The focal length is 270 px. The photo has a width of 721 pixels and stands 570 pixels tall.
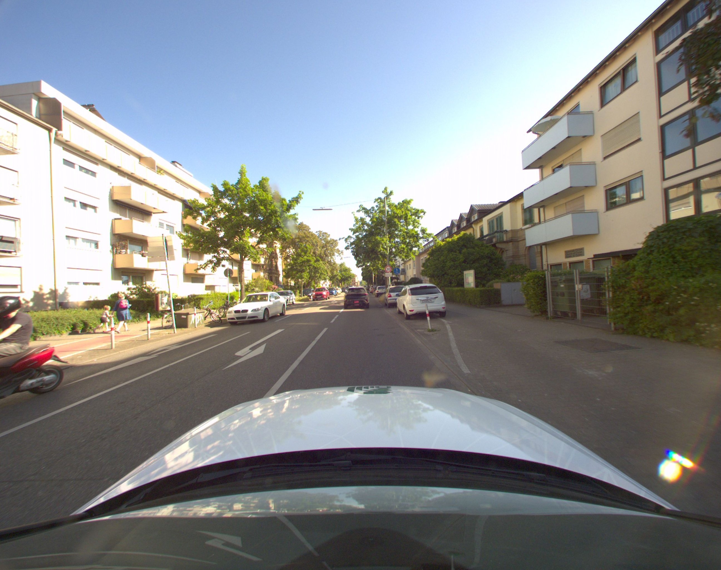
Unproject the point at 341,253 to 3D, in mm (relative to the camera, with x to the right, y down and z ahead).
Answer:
(-5377, -6468, 59624)

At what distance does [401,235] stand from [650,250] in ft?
67.1

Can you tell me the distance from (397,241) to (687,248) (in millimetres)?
19629

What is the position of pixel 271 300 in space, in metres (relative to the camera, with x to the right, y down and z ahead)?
(-5.07, 0.92, 14.48)

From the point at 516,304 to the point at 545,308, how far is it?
5061 mm

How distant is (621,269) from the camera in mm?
6384

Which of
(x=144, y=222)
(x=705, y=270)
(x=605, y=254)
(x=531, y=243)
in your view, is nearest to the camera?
(x=705, y=270)

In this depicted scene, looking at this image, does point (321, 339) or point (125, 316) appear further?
point (125, 316)

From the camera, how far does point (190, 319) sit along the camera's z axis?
12.5 meters

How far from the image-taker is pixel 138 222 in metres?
22.1

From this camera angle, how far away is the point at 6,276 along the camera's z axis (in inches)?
591

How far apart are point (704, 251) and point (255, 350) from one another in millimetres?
9872

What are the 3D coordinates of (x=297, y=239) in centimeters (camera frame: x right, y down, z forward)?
(-1323, -850, 5250)

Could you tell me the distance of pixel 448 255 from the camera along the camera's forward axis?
20350 millimetres

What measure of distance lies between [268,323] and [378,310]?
22.5ft

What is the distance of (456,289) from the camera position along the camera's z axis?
1726 cm

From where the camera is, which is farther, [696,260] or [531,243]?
[531,243]

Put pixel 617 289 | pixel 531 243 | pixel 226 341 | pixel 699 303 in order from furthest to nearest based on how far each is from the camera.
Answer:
pixel 531 243
pixel 226 341
pixel 617 289
pixel 699 303

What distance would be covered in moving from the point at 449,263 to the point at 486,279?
278cm

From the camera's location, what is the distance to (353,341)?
7456 mm

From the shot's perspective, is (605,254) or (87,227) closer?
(605,254)

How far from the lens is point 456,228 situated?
39.6m

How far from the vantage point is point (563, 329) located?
283 inches
